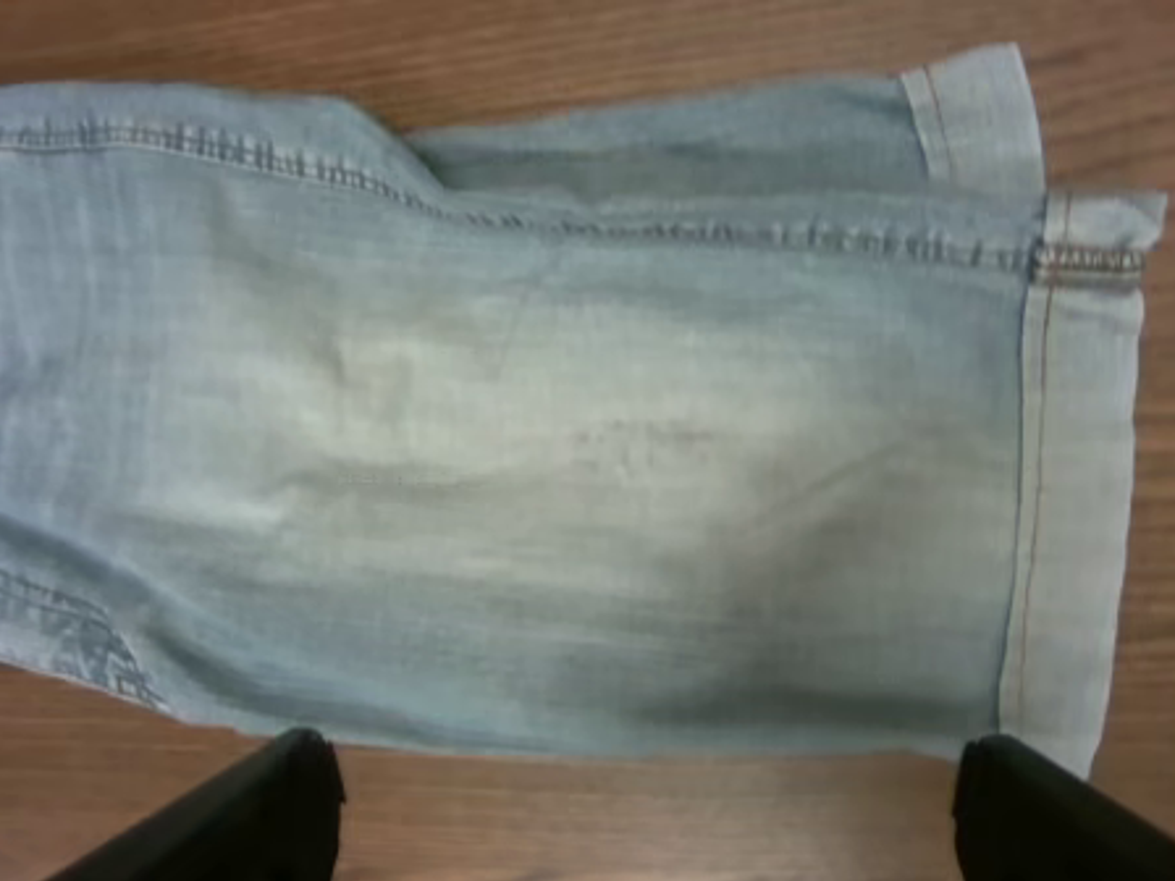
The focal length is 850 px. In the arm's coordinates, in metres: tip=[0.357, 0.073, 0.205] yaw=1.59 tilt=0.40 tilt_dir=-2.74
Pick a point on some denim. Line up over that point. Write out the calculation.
Denim: at (562, 433)
Going straight down, the gripper lands at: (739, 532)
Error right in the picture ≈ -0.061 m
Error up in the picture ≈ 0.034 m
Picture right, in the arm's axes = (cos(yaw), sin(yaw)) = (cos(1.59), sin(1.59)) = (-0.019, 1.000)
Picture up, in the arm's axes = (-sin(yaw), cos(yaw)) = (-1.000, -0.019)
Move = error right · picture right + error up · picture up = -0.061 · (-0.019, 1.000) + 0.034 · (-1.000, -0.019) = (-0.033, -0.062) m
Target = tip + move = (0.357, 0.073) + (-0.033, -0.062) = (0.324, 0.011) m
Distance to move = √((-0.033)² + (-0.062)²) = 0.070 m
Already lined up (within 0.02 m)? 0.070 ≥ 0.02, so no
